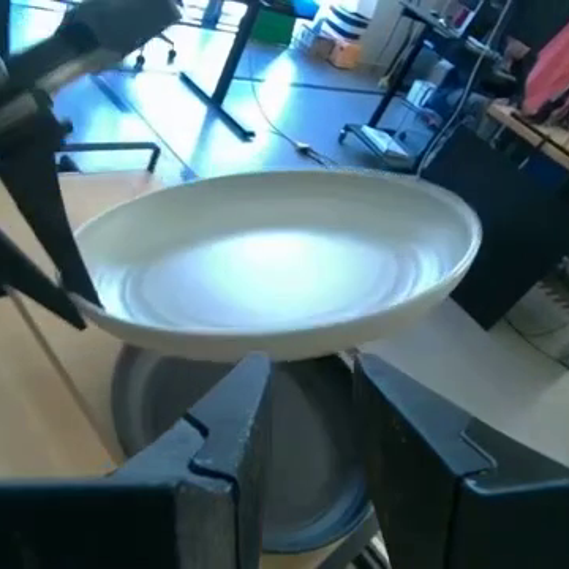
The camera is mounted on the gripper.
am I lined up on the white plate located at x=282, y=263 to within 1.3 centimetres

no

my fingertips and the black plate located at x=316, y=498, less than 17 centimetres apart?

no

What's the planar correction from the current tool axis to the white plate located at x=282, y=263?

0.2 inches left, then 1.1 inches down

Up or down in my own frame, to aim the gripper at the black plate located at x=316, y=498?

down

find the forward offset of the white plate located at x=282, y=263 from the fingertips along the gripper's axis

6.3 inches

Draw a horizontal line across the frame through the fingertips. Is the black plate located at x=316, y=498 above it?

no

